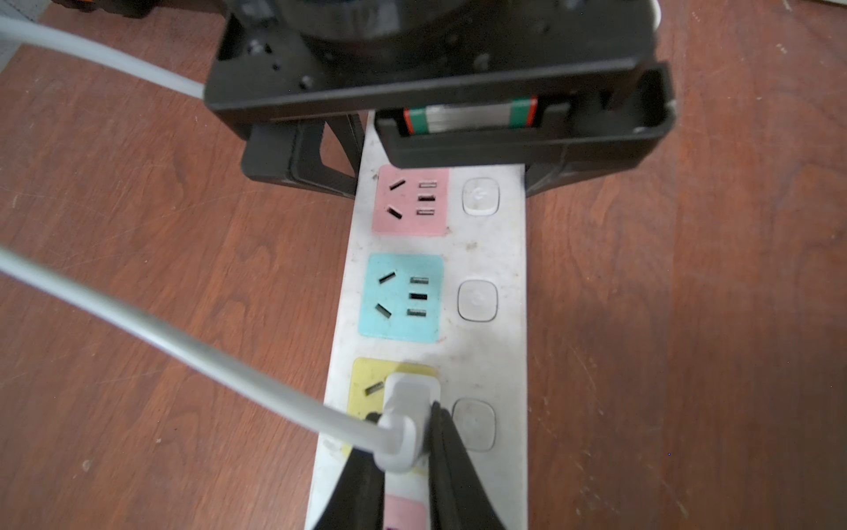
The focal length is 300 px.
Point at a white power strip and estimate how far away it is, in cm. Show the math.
Pixel: (477, 352)
Opposite edges: (336, 322), (526, 321)
Span in pixels = sqrt((526 - 336)^2 + (322 - 321)^2) = 190 px
Actual span: about 7.4 cm
Distance from the camera = focal length * actual span / span in pixels = 300 * 7.4 / 190 = 11.7 cm
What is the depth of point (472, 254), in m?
0.119
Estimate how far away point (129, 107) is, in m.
0.239
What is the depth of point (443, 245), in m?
0.122
